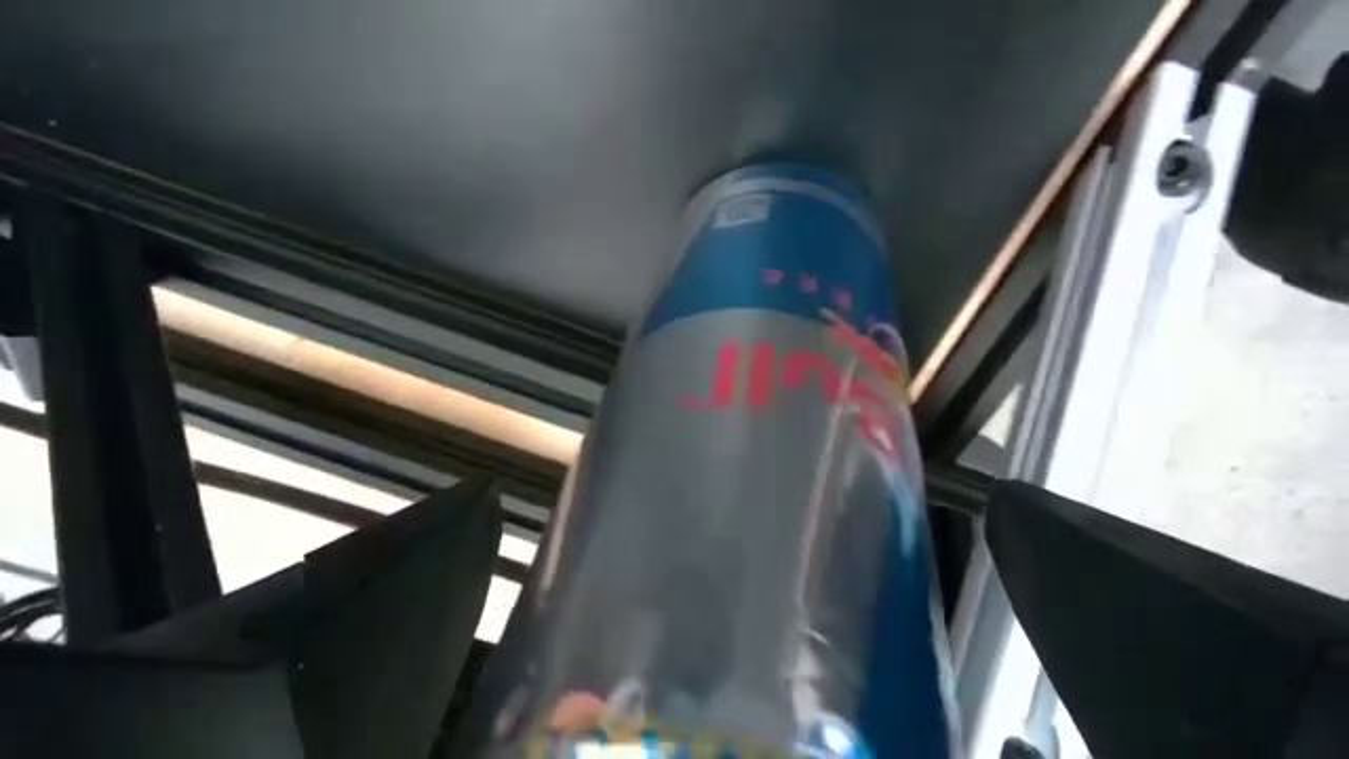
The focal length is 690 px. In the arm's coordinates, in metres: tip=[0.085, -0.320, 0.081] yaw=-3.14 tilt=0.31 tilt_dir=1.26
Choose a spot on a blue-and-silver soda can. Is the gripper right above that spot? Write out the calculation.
Blue-and-silver soda can: at (770, 441)
Spot straight below the gripper: (751, 297)
Gap right in the picture ≈ 0.002 m
Gap up in the picture ≈ 0.025 m, ignoring height (the point only appears below the landing spot because of the viewpoint)
Picture right, in the arm's axes = (cos(yaw), sin(yaw)) = (cos(-3.14), sin(-3.14)) = (-1.000, -0.002)
Picture up, in the arm's axes = (-sin(yaw), cos(yaw)) = (0.002, -1.000)
Move = gap right * picture right + gap up * picture up = 0.002 * (-1.000, -0.002) + 0.025 * (0.002, -1.000) = (-0.002, -0.025) m
Target = tip + move = (0.085, -0.320) + (-0.002, -0.025) = (0.083, -0.345) m
Length of the move = sqrt((-0.002)^2 + (-0.025)^2) = 0.025 m
Lined up (within 0.02 m)? 0.025 >= 0.02, so no
